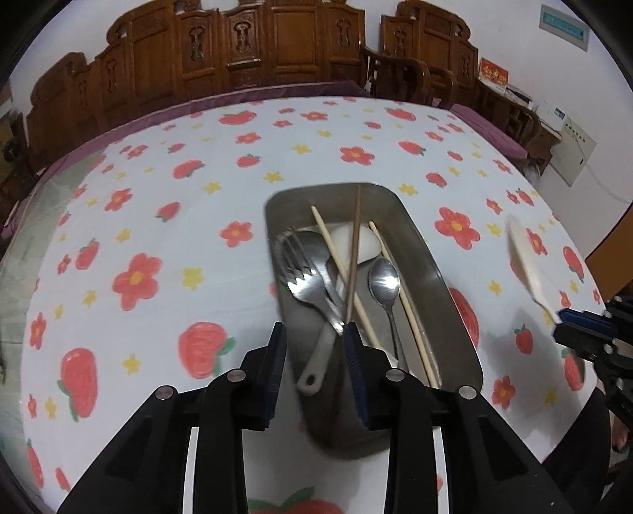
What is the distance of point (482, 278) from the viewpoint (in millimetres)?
232

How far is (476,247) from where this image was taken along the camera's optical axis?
0.839ft

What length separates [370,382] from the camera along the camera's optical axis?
7.9 cm

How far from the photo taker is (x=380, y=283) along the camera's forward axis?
20.3 cm

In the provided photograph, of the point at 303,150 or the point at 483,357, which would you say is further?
the point at 303,150

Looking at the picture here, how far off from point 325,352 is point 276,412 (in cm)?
6.0

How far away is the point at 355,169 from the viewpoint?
32.0 cm

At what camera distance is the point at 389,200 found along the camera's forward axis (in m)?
0.218

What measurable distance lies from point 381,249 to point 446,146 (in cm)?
36.3

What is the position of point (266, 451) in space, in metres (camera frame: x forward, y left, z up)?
(0.139, 0.037, -0.134)

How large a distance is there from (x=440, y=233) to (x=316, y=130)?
282 millimetres

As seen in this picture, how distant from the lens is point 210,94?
0.850 meters

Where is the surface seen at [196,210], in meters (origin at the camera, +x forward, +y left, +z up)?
(0.264, 0.146, 0.072)

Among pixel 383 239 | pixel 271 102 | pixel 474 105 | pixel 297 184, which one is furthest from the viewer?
pixel 474 105

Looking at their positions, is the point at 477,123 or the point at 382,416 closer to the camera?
the point at 382,416

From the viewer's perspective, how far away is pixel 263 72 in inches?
33.15

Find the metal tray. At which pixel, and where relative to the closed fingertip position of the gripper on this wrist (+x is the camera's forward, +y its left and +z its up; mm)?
[427,253], offset (47, -88, 47)

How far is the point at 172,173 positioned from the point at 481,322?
1.488 ft
